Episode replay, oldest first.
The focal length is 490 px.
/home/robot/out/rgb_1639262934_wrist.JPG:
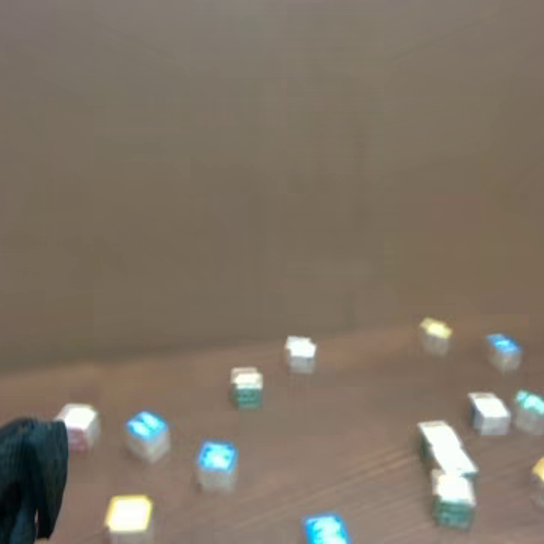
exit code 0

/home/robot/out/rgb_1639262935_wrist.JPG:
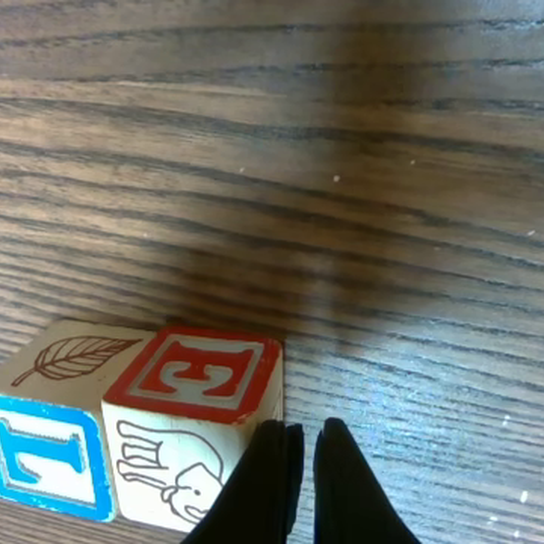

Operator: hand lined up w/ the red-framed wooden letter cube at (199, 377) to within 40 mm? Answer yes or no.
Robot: yes
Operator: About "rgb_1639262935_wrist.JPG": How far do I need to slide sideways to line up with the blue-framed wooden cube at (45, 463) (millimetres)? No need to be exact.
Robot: About 49 mm to the left, I think.
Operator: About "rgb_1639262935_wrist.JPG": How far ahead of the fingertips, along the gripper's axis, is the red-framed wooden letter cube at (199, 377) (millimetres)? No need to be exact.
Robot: Around 9 mm to go.
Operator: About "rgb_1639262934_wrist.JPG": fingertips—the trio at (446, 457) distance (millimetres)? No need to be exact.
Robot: It measures 437 mm.
